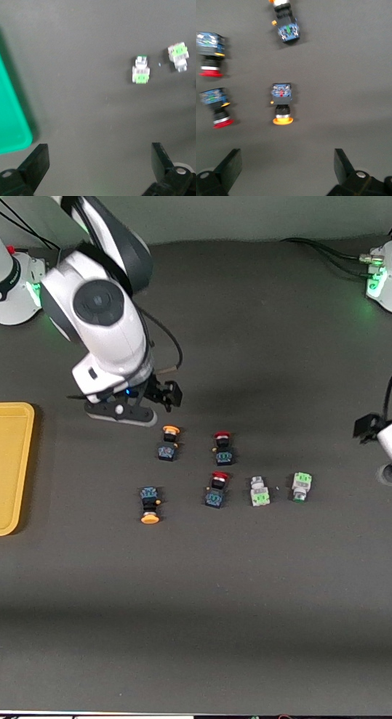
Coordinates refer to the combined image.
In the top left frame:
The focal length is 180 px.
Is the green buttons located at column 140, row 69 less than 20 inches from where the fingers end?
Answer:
yes
